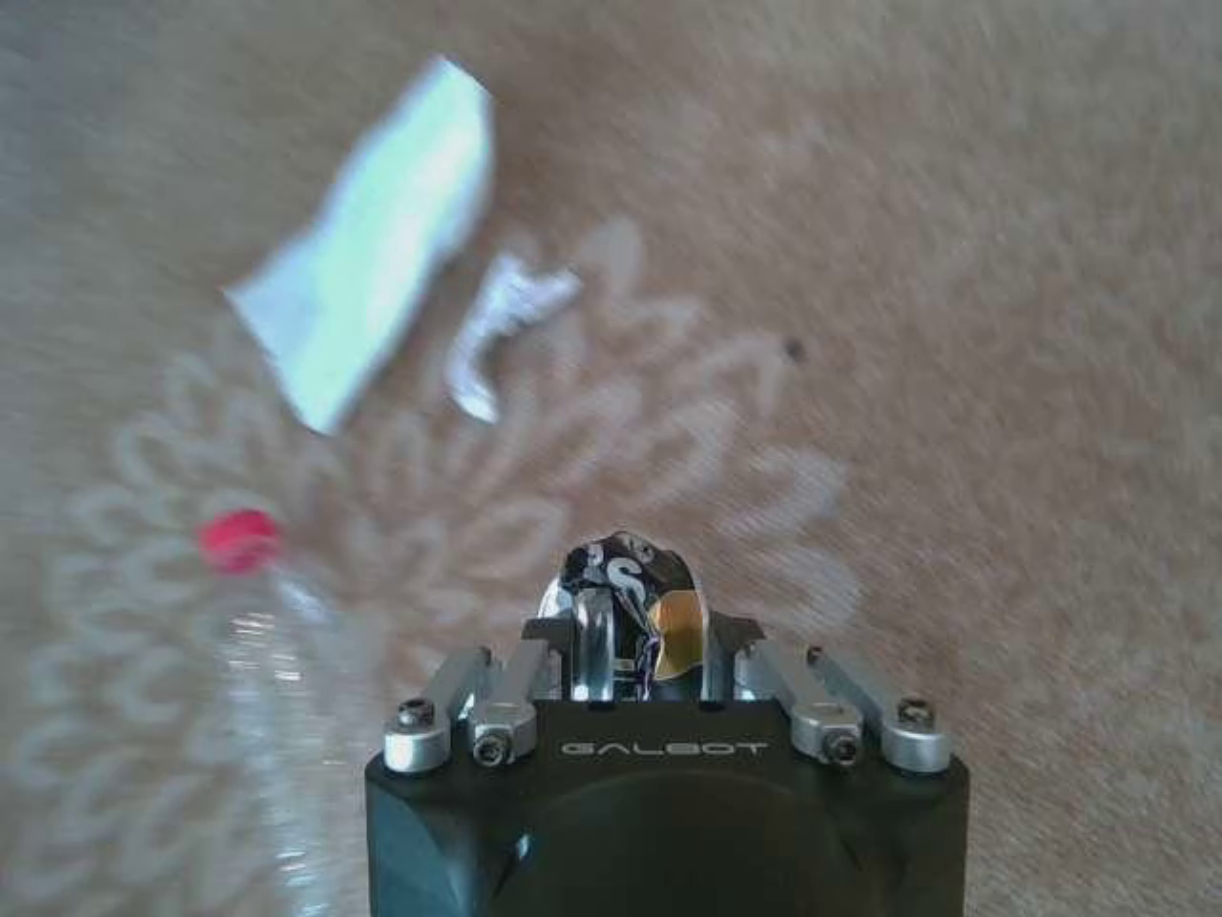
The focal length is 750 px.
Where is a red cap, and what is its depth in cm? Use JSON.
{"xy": [241, 539], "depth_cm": 33.3}
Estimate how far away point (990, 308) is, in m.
0.298
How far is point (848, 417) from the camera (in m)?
0.304
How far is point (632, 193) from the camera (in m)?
0.364
